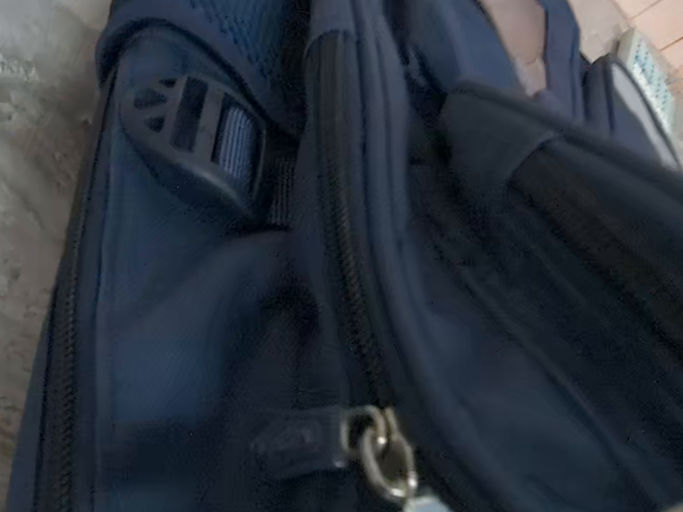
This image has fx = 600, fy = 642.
Prompt: Say how much deeper the spot at column 75, row 70 sits than the spot at column 129, row 54. No need to be exact. Write numbers in words.
Response: thirty-five millimetres

Prompt: how far the spot at column 290, row 85 from the spot at column 271, row 51
No need to be exact. Write numbers in words.
Response: eleven millimetres

Prompt: From this vantage point, how far off is the spot at column 62, row 423? No need to be exact. Write numbers in words.
Response: one hundred twelve millimetres

Prompt: depth of the spot at column 271, row 51
No need to be exact. Write numbers in words.
Response: one hundred eighty-two millimetres

Prompt: What's the range from the camera to the spot at column 61, row 130? No need to be exact. Write numbers in words.
Response: one hundred eighty-one millimetres

